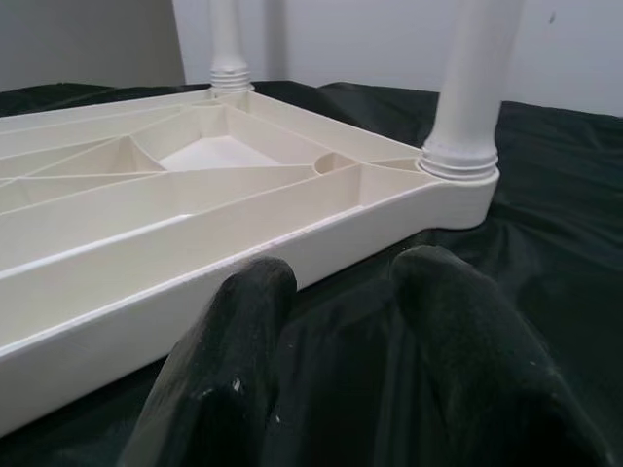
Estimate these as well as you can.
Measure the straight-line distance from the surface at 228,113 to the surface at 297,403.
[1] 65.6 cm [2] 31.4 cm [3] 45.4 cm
2
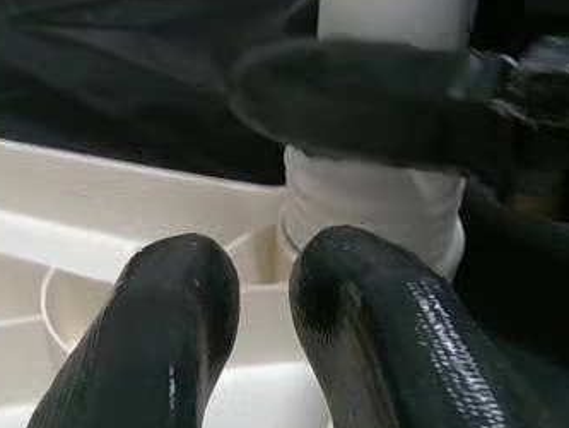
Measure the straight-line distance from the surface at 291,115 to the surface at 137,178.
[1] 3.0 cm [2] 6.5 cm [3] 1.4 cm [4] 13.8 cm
2
